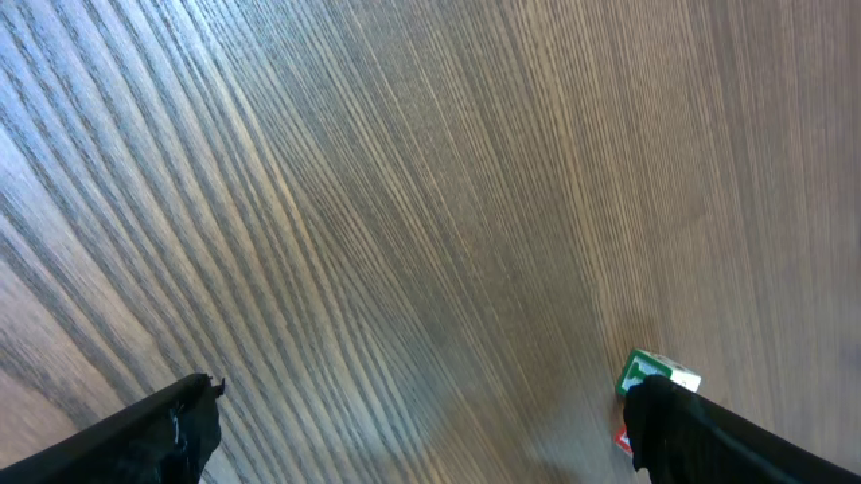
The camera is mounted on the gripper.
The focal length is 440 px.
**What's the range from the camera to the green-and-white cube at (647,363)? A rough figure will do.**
Approx. 27 cm

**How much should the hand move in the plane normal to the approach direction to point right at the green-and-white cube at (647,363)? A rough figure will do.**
Right: 13 cm / down: 11 cm

